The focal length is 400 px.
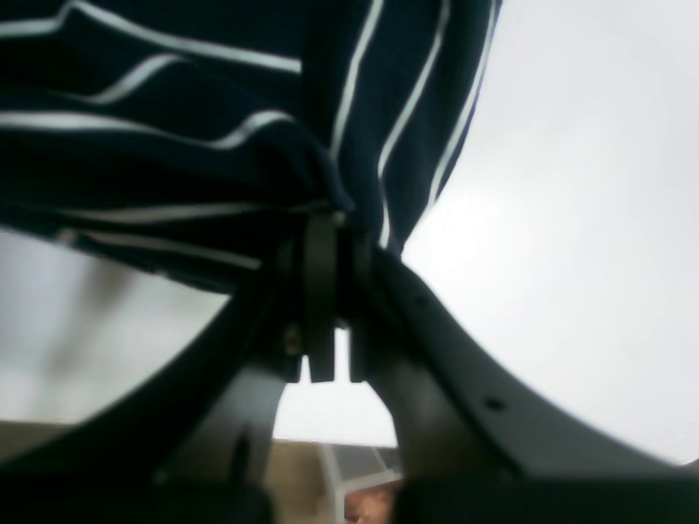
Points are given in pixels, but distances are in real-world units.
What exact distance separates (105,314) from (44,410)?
0.049 metres

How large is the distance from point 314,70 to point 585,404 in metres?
0.267

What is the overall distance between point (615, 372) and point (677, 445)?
0.445 feet

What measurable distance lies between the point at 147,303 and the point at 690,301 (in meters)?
0.324

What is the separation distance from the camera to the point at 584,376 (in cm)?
25.8

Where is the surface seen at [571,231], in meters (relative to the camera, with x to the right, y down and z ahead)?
(0.115, -0.016, 0.212)

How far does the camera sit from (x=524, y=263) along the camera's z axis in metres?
0.209

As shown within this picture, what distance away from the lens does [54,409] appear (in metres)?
0.155

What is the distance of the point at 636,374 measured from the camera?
276 mm

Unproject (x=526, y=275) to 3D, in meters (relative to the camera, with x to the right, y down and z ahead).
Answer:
(0.092, 0.007, 0.212)

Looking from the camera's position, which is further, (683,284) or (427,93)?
(683,284)

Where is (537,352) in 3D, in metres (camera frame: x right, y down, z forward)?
(0.110, 0.053, 0.237)

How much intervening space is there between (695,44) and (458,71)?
0.450 feet

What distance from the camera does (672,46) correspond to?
0.624 feet

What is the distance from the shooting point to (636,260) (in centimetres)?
23.5

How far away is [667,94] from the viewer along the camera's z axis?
7.85 inches

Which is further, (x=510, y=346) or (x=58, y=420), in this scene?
(x=510, y=346)

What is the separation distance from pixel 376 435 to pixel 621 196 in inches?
7.14

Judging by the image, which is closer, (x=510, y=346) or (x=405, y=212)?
(x=405, y=212)

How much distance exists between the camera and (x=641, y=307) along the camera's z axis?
0.826ft

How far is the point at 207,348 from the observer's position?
0.068 metres
